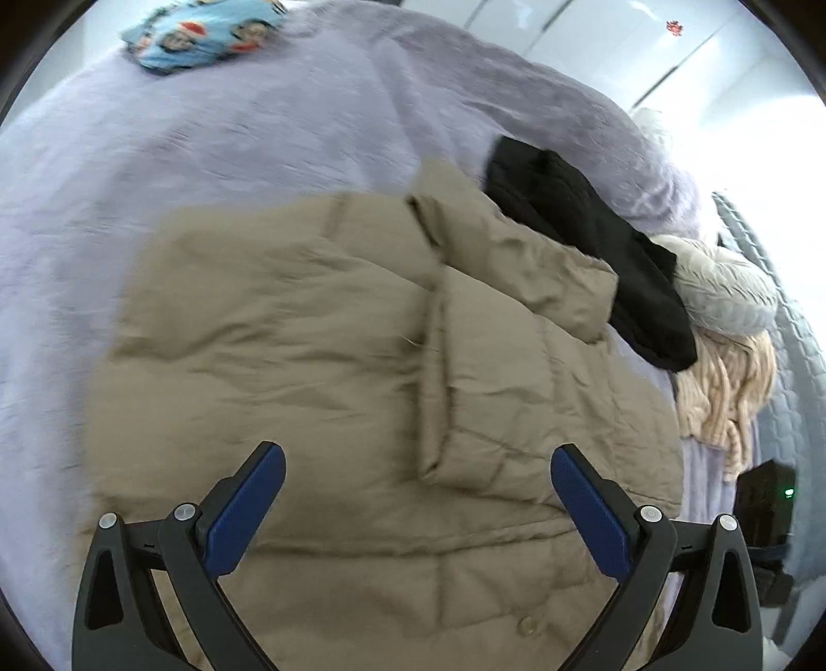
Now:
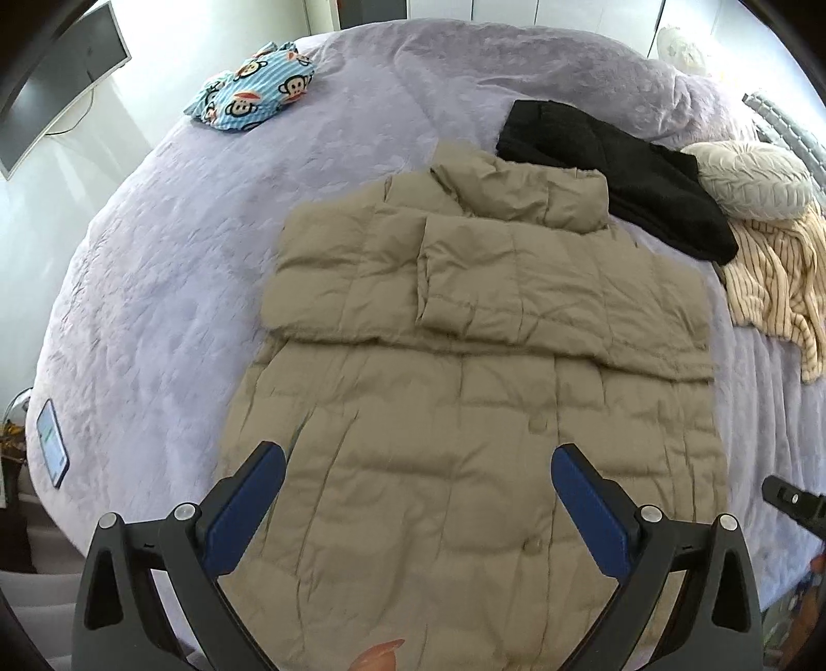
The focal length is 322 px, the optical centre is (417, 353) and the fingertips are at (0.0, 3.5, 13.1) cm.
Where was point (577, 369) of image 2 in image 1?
[571, 546]
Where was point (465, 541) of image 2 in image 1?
out of view
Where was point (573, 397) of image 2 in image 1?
[563, 580]
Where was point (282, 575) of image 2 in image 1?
out of view
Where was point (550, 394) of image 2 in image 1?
[544, 589]
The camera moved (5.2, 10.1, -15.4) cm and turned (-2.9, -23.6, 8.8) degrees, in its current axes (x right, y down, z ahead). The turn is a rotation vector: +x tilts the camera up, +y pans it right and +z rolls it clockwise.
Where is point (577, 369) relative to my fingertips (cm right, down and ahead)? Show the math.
In image 1: (571, 546)
Lens distortion: too large to triangulate
Depth by eye ≈ 28.6 cm
Right of the camera ≈ 15.6 cm
Down from the camera ≈ 1.6 cm
From the fingertips = (right, down, depth) − fingertips = (15.6, 1.6, 28.6) − (0.0, 3.5, 13.1) = (15.6, -1.9, 15.5) cm
If I closed now, would that point be between the fingertips? no
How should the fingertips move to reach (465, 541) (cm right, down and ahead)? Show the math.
In image 1: out of view, so can't triangulate
Depth by eye ≈ 21.8 cm
Right of the camera ≈ 3.8 cm
Down from the camera ≈ 14.7 cm
From the fingertips = (right, down, depth) − fingertips = (3.8, 14.7, 21.8) − (0.0, 3.5, 13.1) = (3.8, 11.2, 8.7) cm
If I closed now, would that point be between the fingertips? no
